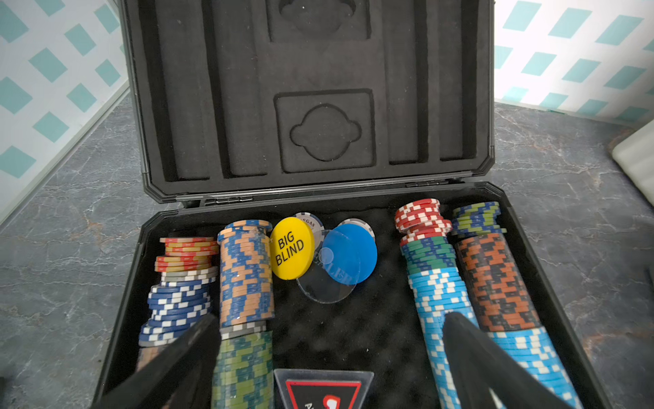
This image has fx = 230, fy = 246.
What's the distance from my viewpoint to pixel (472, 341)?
76 millimetres

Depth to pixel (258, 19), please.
195 millimetres

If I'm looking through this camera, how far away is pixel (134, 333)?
168 millimetres

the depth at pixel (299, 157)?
221 millimetres

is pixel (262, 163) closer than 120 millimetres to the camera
No

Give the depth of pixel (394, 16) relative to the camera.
218 millimetres

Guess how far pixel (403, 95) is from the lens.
225 millimetres

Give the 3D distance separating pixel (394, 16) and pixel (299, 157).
155 millimetres

